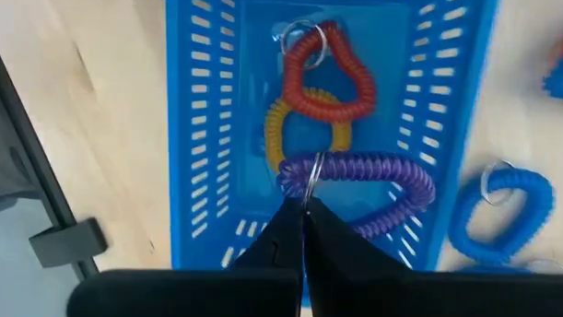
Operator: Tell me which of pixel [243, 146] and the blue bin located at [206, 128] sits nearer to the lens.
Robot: the blue bin located at [206, 128]
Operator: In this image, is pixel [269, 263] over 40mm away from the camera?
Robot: yes
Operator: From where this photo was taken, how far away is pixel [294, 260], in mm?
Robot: 63mm
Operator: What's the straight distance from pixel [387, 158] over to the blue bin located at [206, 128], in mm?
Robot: 85mm
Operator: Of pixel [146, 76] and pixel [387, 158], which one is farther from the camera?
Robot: pixel [146, 76]
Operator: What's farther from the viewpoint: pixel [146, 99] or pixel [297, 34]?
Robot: pixel [146, 99]
